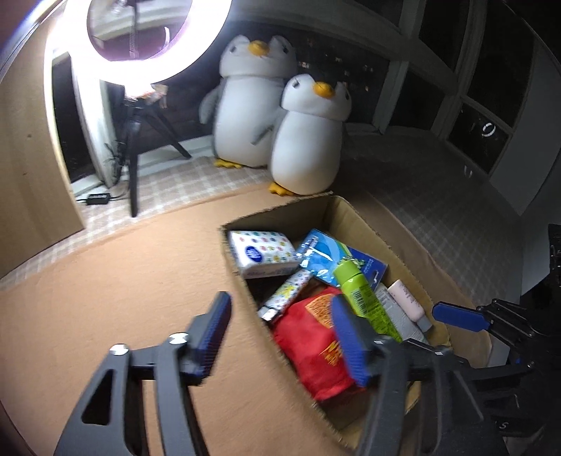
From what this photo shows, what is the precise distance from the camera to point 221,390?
0.176 metres

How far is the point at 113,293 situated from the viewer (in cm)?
21.8

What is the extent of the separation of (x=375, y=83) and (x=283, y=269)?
763 millimetres

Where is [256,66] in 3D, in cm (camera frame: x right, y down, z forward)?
(-4.4, -29.6, 28.2)

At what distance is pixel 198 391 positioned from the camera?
0.171 meters

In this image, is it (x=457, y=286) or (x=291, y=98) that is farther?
(x=457, y=286)

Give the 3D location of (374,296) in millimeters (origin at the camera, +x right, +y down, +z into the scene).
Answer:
(102, 63, 216)

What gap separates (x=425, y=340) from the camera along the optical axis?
197 millimetres

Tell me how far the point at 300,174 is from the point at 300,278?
16.8 centimetres

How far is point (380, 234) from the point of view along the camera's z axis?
13.64 inches

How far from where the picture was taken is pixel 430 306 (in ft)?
0.656

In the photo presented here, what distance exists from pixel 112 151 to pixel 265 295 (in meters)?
0.385

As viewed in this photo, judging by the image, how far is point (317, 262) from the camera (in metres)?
0.264

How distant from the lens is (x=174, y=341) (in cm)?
7.0

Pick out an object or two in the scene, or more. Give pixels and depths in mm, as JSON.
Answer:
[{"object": "pink tube", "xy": [408, 303], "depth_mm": 210}, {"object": "cardboard box", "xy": [354, 214], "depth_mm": 277}, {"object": "red pouch", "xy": [315, 344], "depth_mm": 174}, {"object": "tissue pack", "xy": [261, 254], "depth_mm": 226}, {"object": "green tube", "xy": [361, 298], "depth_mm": 203}, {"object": "patterned lighter", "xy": [286, 294], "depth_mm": 230}]

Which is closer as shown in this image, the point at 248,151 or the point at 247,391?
the point at 247,391

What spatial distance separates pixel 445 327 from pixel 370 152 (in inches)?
21.28

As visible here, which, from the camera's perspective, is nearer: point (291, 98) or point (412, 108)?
point (291, 98)
